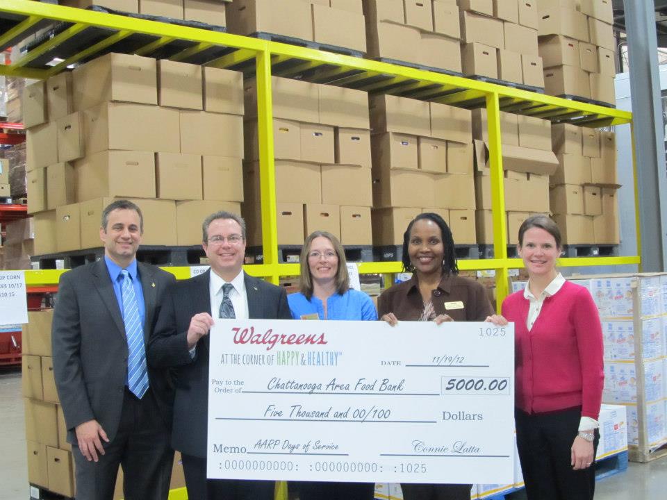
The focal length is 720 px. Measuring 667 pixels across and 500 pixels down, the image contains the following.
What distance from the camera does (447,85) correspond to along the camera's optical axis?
6441 mm

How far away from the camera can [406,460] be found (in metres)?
2.96

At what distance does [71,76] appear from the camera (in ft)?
16.0

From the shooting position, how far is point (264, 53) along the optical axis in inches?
199

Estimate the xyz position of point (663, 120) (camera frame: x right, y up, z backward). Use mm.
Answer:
(3936, 1547, -8570)

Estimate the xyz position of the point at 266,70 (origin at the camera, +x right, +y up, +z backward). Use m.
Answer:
(-0.47, 1.26, -5.04)

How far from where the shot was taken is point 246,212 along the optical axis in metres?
5.46

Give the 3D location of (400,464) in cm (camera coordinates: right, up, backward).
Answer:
(28, -89, -296)

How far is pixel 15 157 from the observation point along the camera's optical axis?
1077 centimetres

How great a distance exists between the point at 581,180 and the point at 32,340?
5.61m

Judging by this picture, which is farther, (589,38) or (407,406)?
(589,38)

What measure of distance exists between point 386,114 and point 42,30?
105 inches

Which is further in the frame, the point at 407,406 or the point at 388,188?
the point at 388,188

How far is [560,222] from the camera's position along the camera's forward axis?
7496 mm

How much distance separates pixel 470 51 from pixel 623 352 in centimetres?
307

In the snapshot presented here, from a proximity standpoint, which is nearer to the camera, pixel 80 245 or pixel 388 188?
pixel 80 245

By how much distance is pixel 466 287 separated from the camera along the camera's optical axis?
3125 mm

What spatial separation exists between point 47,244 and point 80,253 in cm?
50

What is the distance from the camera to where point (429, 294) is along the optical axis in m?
3.17

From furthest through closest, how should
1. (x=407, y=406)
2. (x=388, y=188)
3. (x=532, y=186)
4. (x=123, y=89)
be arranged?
(x=532, y=186) > (x=388, y=188) > (x=123, y=89) > (x=407, y=406)

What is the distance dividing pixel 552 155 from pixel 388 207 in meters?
2.24

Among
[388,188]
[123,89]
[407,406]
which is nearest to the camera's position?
[407,406]

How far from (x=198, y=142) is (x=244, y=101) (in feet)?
2.97
